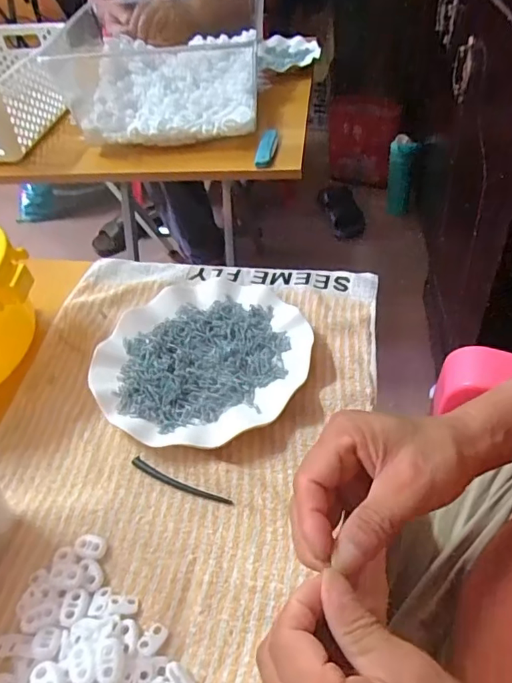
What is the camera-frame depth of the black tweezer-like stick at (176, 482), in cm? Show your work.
Edge pixels: (132, 459), (232, 506)
True size parallel to the image plane ~ 8.3 cm
Apparent size = sqrt((232 - 132)**2 + (506 - 459)**2) = 110 px
Focal length ~ 500 px
Distance = focal length * true size / apparent size = 500 * 8.3 / 110 = 37.7 cm
